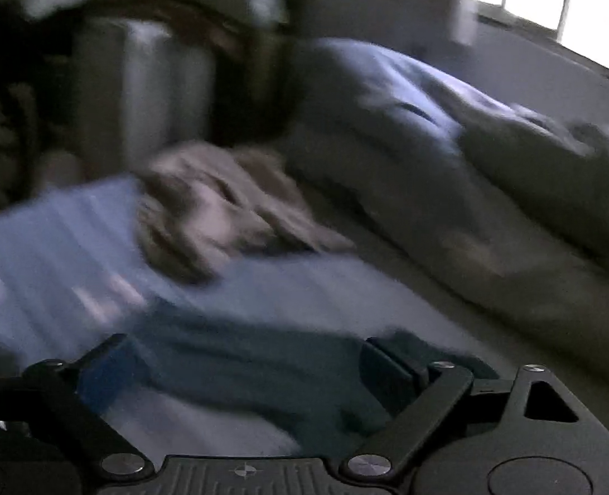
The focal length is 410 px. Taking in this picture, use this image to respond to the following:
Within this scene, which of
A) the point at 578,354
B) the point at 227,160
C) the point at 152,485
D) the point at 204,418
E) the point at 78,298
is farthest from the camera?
the point at 227,160

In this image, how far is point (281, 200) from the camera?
2.609ft

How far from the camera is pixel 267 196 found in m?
0.786

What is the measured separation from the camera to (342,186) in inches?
33.56

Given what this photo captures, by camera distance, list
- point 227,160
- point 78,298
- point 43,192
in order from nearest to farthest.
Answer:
1. point 78,298
2. point 227,160
3. point 43,192

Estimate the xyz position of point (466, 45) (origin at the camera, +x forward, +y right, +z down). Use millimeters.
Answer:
(1111, 507, -598)

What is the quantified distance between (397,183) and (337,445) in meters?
0.505

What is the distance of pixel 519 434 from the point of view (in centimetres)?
6.4

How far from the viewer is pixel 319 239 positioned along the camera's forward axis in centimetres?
73.2

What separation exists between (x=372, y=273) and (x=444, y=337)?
6.69 inches

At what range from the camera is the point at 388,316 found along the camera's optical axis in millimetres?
642

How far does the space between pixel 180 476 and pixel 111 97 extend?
1202mm

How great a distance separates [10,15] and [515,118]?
1.607 meters

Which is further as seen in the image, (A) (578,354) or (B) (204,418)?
(A) (578,354)

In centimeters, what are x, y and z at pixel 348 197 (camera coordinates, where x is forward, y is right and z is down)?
(84.9, 9.0, -10.0)

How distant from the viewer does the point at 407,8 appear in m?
1.113

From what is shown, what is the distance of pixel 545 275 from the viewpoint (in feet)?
2.090

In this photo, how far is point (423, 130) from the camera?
30.15 inches

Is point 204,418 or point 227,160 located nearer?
point 204,418

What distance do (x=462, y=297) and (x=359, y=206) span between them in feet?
0.887

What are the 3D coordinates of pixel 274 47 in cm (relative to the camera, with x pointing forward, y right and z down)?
(131.4, -8.7, -67.2)

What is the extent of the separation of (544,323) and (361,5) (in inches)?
46.52
